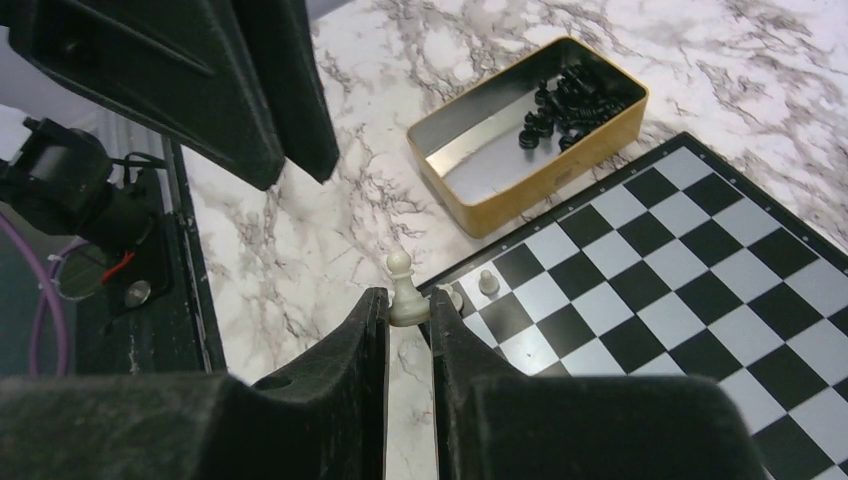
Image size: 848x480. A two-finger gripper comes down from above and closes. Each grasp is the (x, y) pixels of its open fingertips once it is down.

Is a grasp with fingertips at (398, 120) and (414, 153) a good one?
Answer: No

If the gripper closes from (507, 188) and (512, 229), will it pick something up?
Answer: Yes

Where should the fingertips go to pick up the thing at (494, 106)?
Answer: [[525, 170], [541, 222]]

